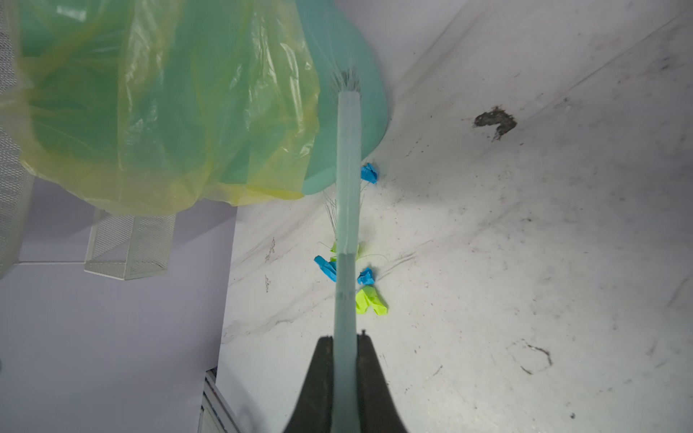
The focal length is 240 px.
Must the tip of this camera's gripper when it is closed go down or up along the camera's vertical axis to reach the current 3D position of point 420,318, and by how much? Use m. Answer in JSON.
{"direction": "down", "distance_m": 0.045}

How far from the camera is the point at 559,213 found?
0.169 meters

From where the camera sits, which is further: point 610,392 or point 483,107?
point 483,107

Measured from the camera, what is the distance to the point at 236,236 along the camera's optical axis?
0.549 m

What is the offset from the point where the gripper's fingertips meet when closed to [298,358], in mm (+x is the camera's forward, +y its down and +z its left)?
(251, 147, 61)

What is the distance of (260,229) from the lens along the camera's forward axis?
0.475 metres

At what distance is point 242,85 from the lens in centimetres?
15.3

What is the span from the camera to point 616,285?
146mm

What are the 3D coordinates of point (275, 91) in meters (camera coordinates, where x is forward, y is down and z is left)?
(0.165, -0.075, 0.045)

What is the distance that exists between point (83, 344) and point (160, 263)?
232 millimetres

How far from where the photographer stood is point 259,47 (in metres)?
0.148

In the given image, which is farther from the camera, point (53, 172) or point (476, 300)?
point (476, 300)

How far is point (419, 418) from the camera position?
217 millimetres

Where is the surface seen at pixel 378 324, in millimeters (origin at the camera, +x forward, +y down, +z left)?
(260, 115, -39)

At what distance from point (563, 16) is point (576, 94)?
2.39 inches

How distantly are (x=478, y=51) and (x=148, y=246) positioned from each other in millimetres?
485

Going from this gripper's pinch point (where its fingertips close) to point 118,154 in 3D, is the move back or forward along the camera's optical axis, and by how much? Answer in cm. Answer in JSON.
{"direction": "forward", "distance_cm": 3.8}

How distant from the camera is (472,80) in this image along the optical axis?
0.731 feet

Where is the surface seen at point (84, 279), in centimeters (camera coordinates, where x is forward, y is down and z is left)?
(43.3, 11.8, 45.9)

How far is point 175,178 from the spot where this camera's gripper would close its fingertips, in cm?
13.2

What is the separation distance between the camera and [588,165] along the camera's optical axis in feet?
0.530

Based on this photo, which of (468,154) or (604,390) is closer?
(604,390)

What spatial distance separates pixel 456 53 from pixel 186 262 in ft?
1.997

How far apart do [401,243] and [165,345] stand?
1.880 ft

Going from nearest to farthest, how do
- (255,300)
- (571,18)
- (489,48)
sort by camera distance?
1. (571,18)
2. (489,48)
3. (255,300)

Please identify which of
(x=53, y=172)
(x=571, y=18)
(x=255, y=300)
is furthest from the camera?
(x=255, y=300)

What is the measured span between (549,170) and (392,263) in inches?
5.91
